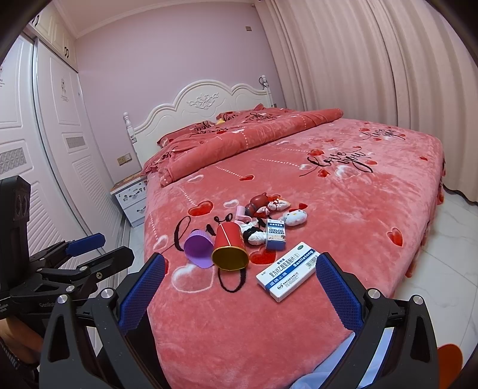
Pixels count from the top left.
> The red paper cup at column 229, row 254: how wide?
2.3 in
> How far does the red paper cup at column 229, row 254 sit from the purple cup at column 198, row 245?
3.4 in
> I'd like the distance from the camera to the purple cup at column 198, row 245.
15.3 in
